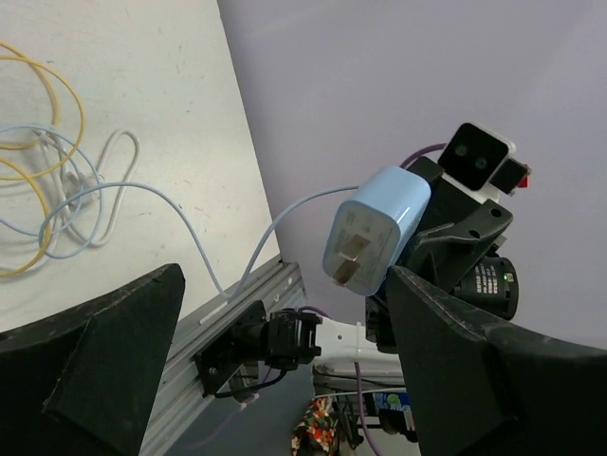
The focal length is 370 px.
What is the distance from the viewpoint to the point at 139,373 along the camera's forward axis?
0.111 m

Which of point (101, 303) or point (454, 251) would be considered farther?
point (454, 251)

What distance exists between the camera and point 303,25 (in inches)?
28.91

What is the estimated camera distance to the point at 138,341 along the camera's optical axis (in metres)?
0.110

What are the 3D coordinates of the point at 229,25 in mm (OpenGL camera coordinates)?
(-141, 437, -784)

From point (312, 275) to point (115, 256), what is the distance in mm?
516

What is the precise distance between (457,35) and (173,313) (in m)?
0.712

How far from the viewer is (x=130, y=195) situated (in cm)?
47.6

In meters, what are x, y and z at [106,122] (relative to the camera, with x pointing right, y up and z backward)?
(-0.236, 0.136, -0.459)

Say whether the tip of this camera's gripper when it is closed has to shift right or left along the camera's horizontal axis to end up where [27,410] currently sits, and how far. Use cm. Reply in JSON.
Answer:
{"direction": "left", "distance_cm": 4.3}

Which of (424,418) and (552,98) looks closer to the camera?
(424,418)

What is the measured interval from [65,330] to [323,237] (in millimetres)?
769

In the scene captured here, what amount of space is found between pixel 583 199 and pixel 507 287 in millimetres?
492

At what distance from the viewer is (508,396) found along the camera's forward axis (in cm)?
6.3

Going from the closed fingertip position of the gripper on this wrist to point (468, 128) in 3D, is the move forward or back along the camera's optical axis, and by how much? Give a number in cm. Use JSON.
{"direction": "forward", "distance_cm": 12.5}

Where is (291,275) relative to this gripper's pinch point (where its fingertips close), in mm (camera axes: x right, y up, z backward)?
(-6, -82, -703)

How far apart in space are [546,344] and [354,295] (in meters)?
0.803

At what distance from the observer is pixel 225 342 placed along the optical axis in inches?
23.13

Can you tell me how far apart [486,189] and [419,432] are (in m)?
0.223

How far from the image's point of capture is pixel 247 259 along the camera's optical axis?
2.306 ft

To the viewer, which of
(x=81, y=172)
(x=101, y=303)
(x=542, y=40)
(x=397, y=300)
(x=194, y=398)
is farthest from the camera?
(x=542, y=40)

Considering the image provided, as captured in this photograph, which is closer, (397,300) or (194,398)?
(397,300)

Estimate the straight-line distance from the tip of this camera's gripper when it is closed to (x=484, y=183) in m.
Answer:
0.201

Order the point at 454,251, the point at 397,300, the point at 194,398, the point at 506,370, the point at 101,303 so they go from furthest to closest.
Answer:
1. the point at 194,398
2. the point at 454,251
3. the point at 397,300
4. the point at 101,303
5. the point at 506,370

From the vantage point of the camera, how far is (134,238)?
1.544ft

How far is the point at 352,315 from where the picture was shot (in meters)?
0.875

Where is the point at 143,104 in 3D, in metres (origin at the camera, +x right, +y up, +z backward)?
(-0.214, 0.179, -0.519)
